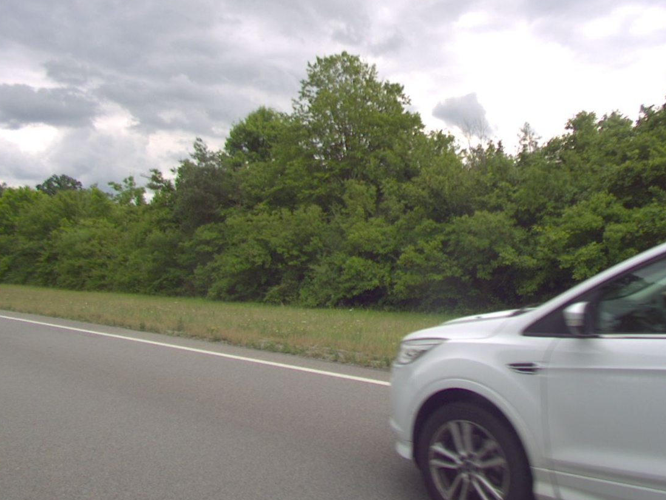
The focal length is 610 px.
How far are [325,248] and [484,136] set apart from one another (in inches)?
315

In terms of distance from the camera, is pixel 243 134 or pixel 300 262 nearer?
pixel 300 262

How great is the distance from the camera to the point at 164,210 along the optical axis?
37.5 metres

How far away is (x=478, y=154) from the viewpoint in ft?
75.4

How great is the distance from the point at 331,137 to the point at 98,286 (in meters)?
21.2

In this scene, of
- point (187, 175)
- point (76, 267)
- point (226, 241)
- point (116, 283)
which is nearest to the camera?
point (226, 241)

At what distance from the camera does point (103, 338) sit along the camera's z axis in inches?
464

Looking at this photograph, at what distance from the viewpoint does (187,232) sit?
32834 mm

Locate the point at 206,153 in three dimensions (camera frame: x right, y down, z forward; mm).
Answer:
(-6805, -5091, 33516)

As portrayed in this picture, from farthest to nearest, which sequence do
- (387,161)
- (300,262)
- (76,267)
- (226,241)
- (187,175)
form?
(76,267)
(187,175)
(226,241)
(387,161)
(300,262)

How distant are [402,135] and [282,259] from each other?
7680mm

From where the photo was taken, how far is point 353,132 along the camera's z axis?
29805mm

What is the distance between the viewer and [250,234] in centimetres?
2744

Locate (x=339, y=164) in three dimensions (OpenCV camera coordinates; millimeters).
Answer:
(346, -4053, 29602)

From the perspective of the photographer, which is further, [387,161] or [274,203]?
[274,203]

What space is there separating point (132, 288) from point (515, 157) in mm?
23662

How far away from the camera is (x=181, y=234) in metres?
34.1

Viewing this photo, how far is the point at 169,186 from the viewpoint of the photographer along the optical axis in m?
39.9

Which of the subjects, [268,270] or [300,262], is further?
[268,270]

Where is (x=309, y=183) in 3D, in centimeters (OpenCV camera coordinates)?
(-108, -304, 2885)

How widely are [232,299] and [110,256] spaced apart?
1767 centimetres

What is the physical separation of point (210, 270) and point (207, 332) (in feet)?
59.9

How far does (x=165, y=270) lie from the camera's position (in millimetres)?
34205
